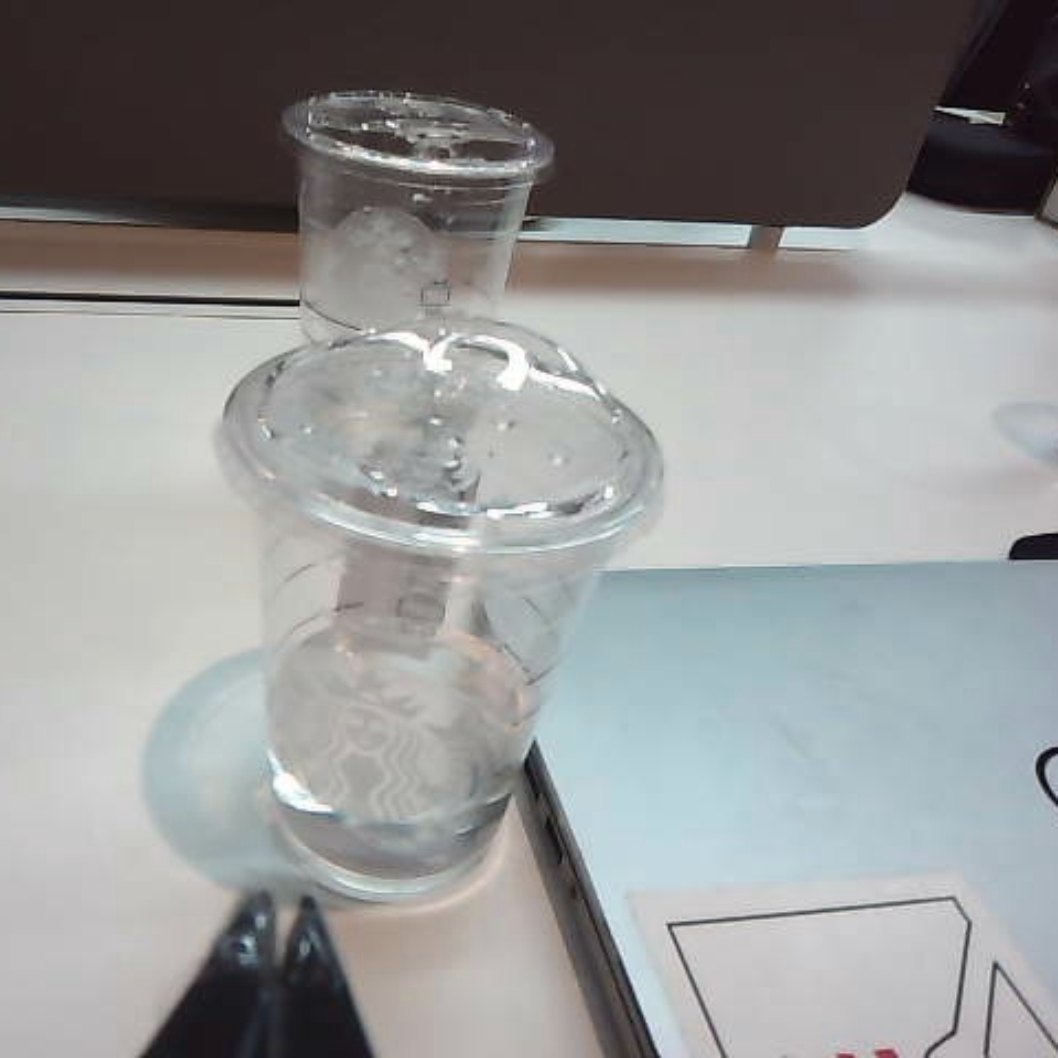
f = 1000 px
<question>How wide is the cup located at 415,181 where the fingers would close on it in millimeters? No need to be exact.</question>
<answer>79 mm.</answer>
